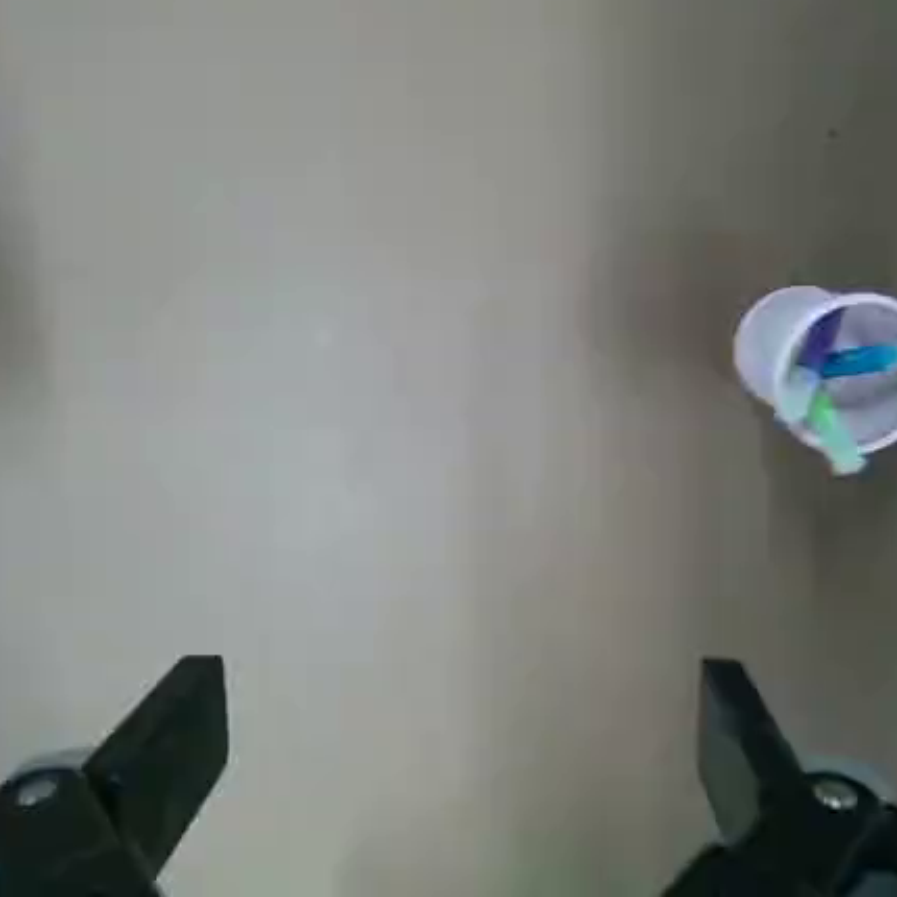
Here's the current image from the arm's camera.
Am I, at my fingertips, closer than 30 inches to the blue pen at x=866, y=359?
Yep.
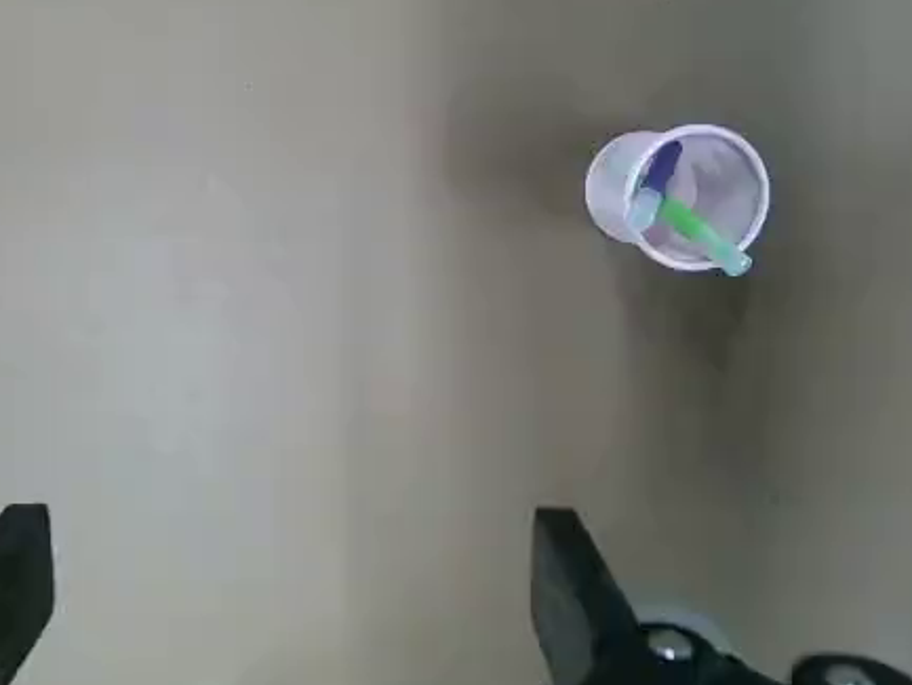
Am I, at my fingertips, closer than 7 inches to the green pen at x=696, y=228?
Nope.
